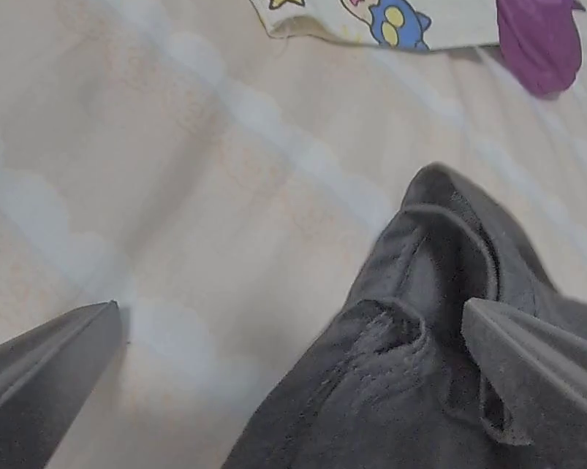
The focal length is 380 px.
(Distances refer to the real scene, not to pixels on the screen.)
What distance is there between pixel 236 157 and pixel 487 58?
0.629 feet

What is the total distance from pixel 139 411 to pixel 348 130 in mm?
123

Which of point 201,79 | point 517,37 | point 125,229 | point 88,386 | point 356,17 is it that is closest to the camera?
point 88,386

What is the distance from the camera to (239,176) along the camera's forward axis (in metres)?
0.127

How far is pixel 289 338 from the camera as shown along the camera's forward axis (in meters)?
0.122

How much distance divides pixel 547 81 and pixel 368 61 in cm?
14.8

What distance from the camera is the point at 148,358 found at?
0.105 m

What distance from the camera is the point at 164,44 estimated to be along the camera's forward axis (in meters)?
0.125

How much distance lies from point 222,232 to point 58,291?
52mm

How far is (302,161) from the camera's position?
0.138m

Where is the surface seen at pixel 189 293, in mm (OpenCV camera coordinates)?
(-30, 18, 113)

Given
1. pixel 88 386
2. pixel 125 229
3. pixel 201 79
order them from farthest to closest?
pixel 201 79 → pixel 125 229 → pixel 88 386

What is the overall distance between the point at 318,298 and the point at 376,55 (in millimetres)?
120

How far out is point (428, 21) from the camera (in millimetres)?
178

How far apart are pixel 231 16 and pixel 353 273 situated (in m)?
0.115

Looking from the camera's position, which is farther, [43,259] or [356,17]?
[356,17]

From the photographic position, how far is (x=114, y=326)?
0.098 meters

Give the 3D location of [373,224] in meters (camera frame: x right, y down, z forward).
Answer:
(0.030, -0.003, 0.145)

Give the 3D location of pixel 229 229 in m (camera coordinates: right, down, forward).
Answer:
(-0.020, -0.001, 0.122)

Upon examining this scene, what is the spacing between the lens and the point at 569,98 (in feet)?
0.823

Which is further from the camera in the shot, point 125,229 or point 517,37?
point 517,37

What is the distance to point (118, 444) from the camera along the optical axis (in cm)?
9.6

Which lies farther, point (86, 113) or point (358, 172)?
point (358, 172)
